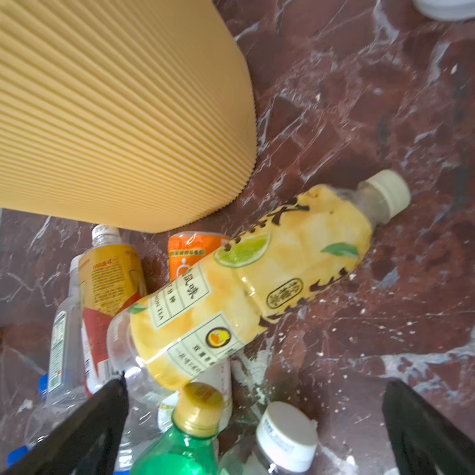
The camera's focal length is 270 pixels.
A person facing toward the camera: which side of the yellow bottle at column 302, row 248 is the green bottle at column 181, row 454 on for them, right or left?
Right
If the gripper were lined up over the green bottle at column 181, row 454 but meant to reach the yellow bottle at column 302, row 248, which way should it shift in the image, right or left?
Right
